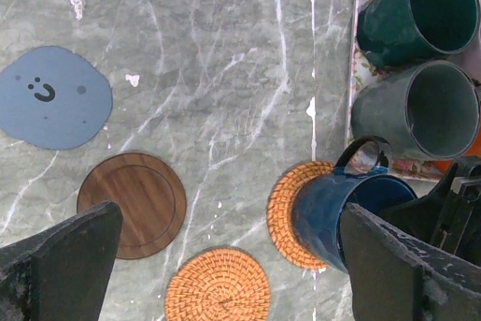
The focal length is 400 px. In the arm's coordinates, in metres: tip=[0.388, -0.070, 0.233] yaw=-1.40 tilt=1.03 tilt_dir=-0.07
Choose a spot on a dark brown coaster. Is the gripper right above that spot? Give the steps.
Dark brown coaster: pixel (131, 180)
Where the gripper would land: (146, 204)
Error right in the image ≈ -0.013 m
Error up in the image ≈ 0.020 m
Image right, in the arm's axes = (cos(yaw), sin(yaw)) = (cos(-1.40), sin(-1.40)) = (0.170, -0.985)
Image up, in the arm's axes = (-sin(yaw), cos(yaw)) = (0.985, 0.170)
Move = error right × image right + error up × image up = -0.013 × (0.170, -0.985) + 0.020 × (0.985, 0.170) = (0.017, 0.016) m
Goal = tip + move = (0.388, -0.070) + (0.017, 0.016) = (0.405, -0.054) m
Distance to move = √(0.017² + 0.016²) = 0.023 m
Lined up (within 0.02 m)? 0.023 ≥ 0.02, so no
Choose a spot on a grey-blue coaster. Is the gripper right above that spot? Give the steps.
Grey-blue coaster: pixel (51, 100)
Where the gripper would land: (146, 204)
Error right in the image ≈ -0.078 m
Error up in the image ≈ 0.083 m
Image right, in the arm's axes = (cos(yaw), sin(yaw)) = (cos(-1.40), sin(-1.40)) = (0.170, -0.985)
Image up, in the arm's axes = (-sin(yaw), cos(yaw)) = (0.985, 0.170)
Move = error right × image right + error up × image up = -0.078 × (0.170, -0.985) + 0.083 × (0.985, 0.170) = (0.068, 0.091) m
Goal = tip + move = (0.388, -0.070) + (0.068, 0.091) = (0.456, 0.021) m
Distance to move = √(0.068² + 0.091²) = 0.114 m
Lined up (within 0.02 m)? 0.114 ≥ 0.02, so no
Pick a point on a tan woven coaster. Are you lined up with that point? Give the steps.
Tan woven coaster: pixel (217, 308)
Where the gripper would land: (146, 204)
Error right in the image ≈ 0.066 m
Error up in the image ≈ -0.093 m
Image right, in the arm's axes = (cos(yaw), sin(yaw)) = (cos(-1.40), sin(-1.40)) = (0.170, -0.985)
Image up, in the arm's axes = (-sin(yaw), cos(yaw)) = (0.985, 0.170)
Move = error right × image right + error up × image up = 0.066 × (0.170, -0.985) + (-0.093) × (0.985, 0.170) = (-0.080, -0.081) m
Goal = tip + move = (0.388, -0.070) + (-0.080, -0.081) = (0.308, -0.151) m
Distance to move = √((-0.080)² + (-0.081)²) = 0.114 m
Lined up (within 0.02 m)? 0.114 ≥ 0.02, so no
